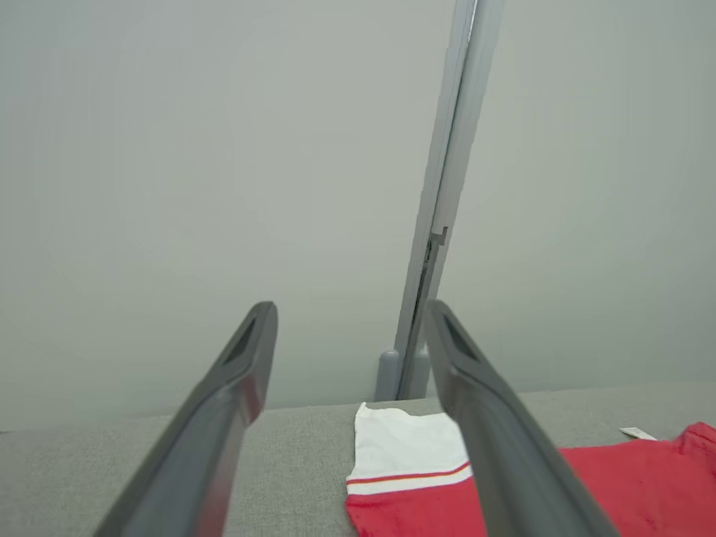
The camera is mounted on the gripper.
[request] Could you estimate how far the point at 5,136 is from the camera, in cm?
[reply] 45.9cm
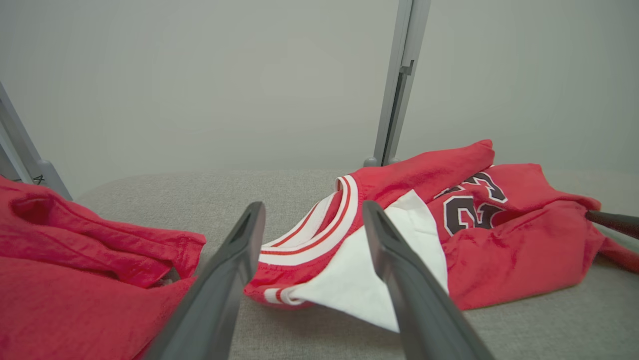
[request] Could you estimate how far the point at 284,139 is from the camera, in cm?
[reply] 66.3cm
